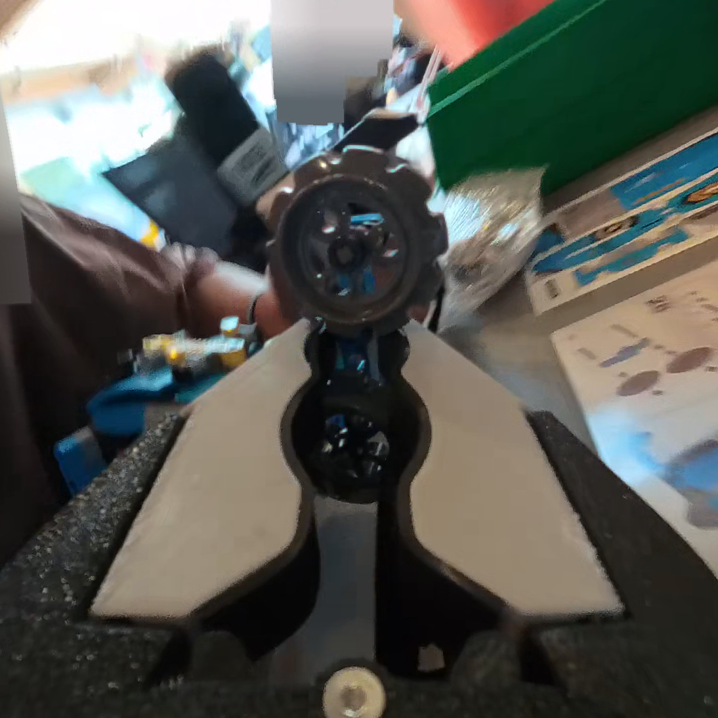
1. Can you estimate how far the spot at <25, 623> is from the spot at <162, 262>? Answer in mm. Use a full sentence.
The estimated distance from the spot at <25, 623> to the spot at <162, 262> is 409mm.
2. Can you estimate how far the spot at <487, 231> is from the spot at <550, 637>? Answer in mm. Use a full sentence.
The estimated distance from the spot at <487, 231> to the spot at <550, 637> is 292mm.
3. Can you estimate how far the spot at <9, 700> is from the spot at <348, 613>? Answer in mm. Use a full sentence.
The estimated distance from the spot at <9, 700> to the spot at <348, 613> is 166mm.
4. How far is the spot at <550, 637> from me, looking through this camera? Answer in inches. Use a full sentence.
The camera is separated from the spot at <550, 637> by 2.4in.
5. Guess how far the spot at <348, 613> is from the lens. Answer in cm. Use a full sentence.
The depth of the spot at <348, 613> is 20.5cm.
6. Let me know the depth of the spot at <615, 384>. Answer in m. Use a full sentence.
The z-distance from the camera to the spot at <615, 384> is 0.216m.
